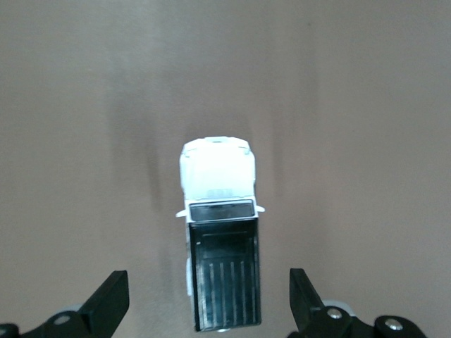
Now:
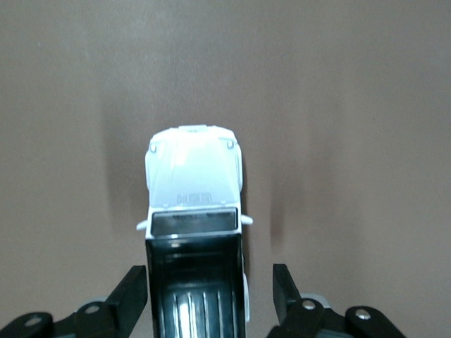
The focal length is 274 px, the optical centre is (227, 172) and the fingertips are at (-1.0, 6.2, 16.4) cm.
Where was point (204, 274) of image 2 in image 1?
[230, 248]
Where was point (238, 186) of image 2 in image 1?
[252, 183]
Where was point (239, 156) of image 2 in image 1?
[253, 160]
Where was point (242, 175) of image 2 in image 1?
[255, 175]
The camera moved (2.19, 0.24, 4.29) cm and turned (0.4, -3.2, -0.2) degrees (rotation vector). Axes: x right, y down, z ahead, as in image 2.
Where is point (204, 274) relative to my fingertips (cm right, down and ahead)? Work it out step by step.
Same point in image 1: (230, 248)
Lens distortion: small
Without the rotation = (230, 248) rotated by (-0.4, 3.2, 0.2) degrees = (245, 250)
Shift in x = 245 - 204 = 41 px
Pixels from centre = 245 - 227 = 18 px
Depth = (focal length * move right - pixels from centre * move ahead) / shift = (274 * 2.19 - 18 * 4.29) / 41 = (600.06 - 77.22) / 41 = 522.84 / 41 = 12.8 cm
Right of the camera = (x - centre x) * depth / focal length = (204 - 227) * 12.8 / 274 = -1.1 cm
Down from the camera = (y - centre y) * depth / focal length = (274 - 172) * 12.8 / 274 = 4.8 cm
Offset = (right, down, depth) - fingertips = (-1.1, 4.8, 12.8) - (-1.0, 6.2, 16.4) = (-0.1, -1.4, -3.6) cm
Between the fingers? maybe
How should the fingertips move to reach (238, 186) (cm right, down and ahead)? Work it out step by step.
Same point in image 1: (252, 183)
Lens distortion: small
Without the rotation = (252, 183) rotated by (-0.4, 3.2, 0.2) degrees = (267, 185)
Shift in x = 267 - 238 = 29 px
Pixels from centre = 267 - 227 = 40 px
Depth = (focal length * move right - pixels from centre * move ahead) / shift = (274 * 2.19 - 40 * 4.29) / 29 = (600.06 - 171.6) / 29 = 428.46 / 29 = 14.8 cm
Right of the camera = (x - centre x) * depth / focal length = (238 - 227) * 14.8 / 274 = 0.6 cm
Down from the camera = (y - centre y) * depth / focal length = (186 - 172) * 14.8 / 274 = 0.8 cm
Offset = (right, down, depth) - fingertips = (0.6, 0.8, 14.8) - (-1.0, 6.2, 16.4) = (1.6, -5.4, -1.6) cm
Between the fingers? no
